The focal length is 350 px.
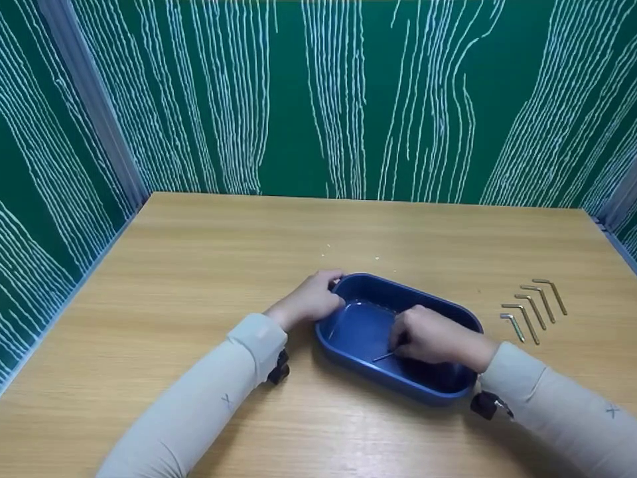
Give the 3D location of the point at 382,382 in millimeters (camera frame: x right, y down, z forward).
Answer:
(98, 219, 531)

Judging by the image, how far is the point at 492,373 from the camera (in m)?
0.42

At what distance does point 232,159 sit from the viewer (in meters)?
0.85

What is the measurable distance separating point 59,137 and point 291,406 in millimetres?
659

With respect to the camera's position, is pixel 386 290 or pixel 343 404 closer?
pixel 343 404

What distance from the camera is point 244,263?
72.5cm

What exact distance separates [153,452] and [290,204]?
1.994ft

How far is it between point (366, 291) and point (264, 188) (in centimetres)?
43.4

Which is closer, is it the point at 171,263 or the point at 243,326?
the point at 243,326

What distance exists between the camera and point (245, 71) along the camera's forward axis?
710 mm

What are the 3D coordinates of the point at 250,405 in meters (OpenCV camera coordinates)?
(-0.100, 0.243, 0.516)

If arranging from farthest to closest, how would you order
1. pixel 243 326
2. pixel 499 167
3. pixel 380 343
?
pixel 499 167 > pixel 380 343 > pixel 243 326

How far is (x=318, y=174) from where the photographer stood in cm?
86.1

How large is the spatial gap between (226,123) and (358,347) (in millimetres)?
557

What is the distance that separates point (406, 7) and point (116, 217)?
0.80 meters

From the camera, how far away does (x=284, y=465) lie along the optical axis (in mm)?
452

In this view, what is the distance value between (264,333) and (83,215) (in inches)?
22.03

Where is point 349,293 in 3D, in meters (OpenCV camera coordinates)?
(0.054, 0.094, 0.603)

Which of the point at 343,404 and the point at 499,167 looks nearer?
the point at 343,404

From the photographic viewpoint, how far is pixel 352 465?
45.1cm

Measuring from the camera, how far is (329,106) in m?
0.74

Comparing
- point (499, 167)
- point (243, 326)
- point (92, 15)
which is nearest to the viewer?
point (243, 326)

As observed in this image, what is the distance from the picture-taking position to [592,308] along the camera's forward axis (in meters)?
0.62
